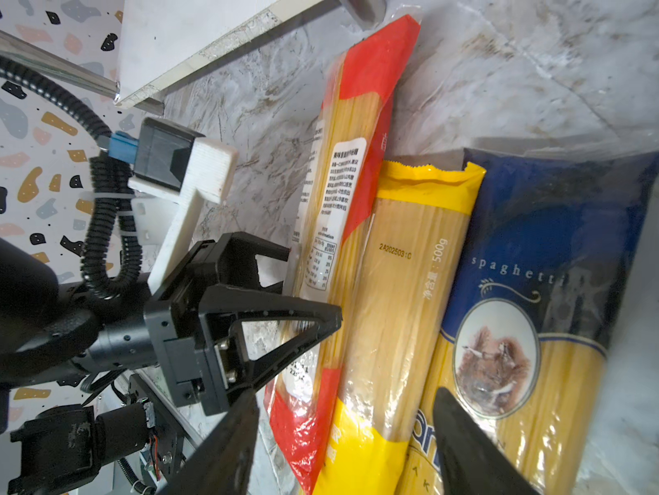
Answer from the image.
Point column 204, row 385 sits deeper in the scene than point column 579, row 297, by 3.8 centimetres.
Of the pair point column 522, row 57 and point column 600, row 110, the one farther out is point column 522, row 57.
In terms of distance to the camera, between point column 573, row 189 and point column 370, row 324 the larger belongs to point column 370, row 324.
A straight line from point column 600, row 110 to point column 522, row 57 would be 5.3 centimetres long.
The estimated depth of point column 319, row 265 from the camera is 18.7 centimetres.
